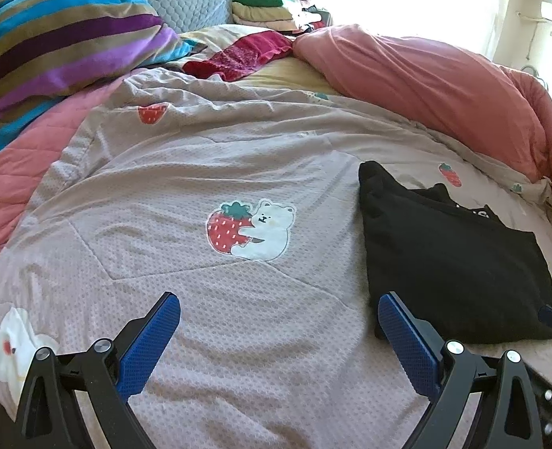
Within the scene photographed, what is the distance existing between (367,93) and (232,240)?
503 mm

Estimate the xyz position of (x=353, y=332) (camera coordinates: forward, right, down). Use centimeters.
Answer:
(17.7, 6.2, 8.7)

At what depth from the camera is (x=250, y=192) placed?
0.291m

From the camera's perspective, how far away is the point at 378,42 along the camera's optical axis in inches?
18.11

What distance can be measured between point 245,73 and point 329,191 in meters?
0.474

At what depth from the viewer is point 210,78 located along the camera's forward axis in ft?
1.473

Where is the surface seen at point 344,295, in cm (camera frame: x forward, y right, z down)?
(20.3, 6.0, 6.2)

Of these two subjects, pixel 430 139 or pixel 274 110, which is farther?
pixel 430 139

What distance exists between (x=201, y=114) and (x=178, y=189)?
0.153m

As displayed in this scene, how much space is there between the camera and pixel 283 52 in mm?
763

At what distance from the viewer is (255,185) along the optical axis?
0.976 feet

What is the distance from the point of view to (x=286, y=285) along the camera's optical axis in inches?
8.25

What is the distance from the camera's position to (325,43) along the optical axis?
1.784ft

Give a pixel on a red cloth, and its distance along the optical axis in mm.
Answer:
(246, 54), 630 mm

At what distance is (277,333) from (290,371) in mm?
33

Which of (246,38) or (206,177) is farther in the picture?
(246,38)

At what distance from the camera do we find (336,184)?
31.4cm

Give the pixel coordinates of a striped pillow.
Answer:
(63,50)

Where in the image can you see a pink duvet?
(437, 90)

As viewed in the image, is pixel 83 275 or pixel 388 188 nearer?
pixel 83 275
